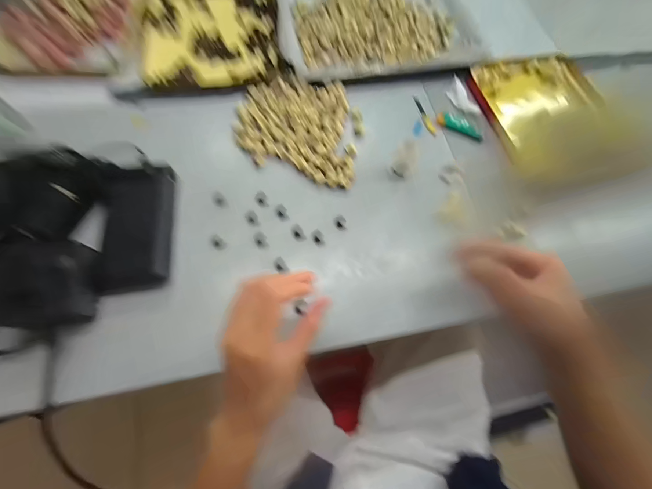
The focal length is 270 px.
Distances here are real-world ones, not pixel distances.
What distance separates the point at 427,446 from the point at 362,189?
0.377 metres

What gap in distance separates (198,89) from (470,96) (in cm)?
44.1

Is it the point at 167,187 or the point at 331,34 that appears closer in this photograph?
the point at 167,187

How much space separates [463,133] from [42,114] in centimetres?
61.9

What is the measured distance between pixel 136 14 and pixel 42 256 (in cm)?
44.9

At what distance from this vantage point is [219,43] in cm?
46.1

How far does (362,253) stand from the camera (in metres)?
0.346

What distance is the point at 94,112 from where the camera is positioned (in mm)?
441

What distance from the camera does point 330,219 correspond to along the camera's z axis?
0.359m

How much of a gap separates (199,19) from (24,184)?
1.274 feet

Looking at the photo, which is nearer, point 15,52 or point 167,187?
point 167,187

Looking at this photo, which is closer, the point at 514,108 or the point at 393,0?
the point at 514,108

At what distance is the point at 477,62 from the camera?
1.544ft

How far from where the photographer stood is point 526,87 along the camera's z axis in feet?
1.583

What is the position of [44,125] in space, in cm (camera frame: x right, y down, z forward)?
(-40.5, -17.2, 39.4)

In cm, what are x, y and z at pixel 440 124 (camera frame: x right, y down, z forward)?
(18.0, -18.9, 43.3)

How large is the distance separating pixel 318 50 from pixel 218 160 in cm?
26.7

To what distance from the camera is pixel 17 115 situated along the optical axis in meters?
0.369

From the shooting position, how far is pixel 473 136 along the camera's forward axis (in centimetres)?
42.3

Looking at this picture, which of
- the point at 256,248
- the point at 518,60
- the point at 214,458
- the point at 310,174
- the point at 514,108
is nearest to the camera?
the point at 214,458

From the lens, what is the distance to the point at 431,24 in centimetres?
51.2

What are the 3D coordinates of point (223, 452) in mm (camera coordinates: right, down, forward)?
(-85, 173, 228)

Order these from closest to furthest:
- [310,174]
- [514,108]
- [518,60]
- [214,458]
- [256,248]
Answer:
[214,458] < [256,248] < [310,174] < [514,108] < [518,60]
